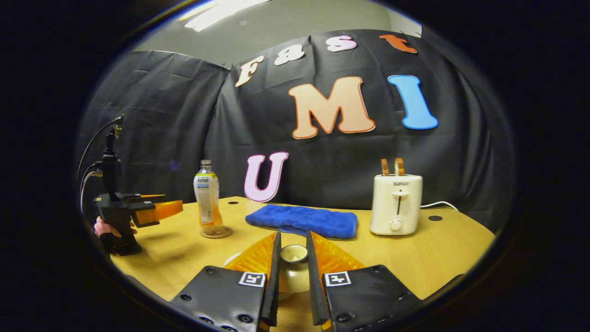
Measured in 3D, the distance from the spot at (300, 189) to the spot at (377, 102) is 625 millimetres.
The distance from the camera to the spot at (348, 269) is 73 millimetres.
The distance separating the spot at (348, 269) and the spot at (242, 138) is roughly 1026 millimetres.
Of the two, the spot at (300, 189) and the spot at (377, 102), the farther is the spot at (300, 189).
From the viewpoint, the spot at (242, 138) is farther than the spot at (342, 65) by approximately 395 millimetres.
The spot at (342, 65) lies at a distance from the spot at (215, 269) of about 902 millimetres.
From where the picture was taken, the spot at (215, 269) is about 60 millimetres away.
The z-distance from the camera to the spot at (231, 91) is 1006 millimetres.
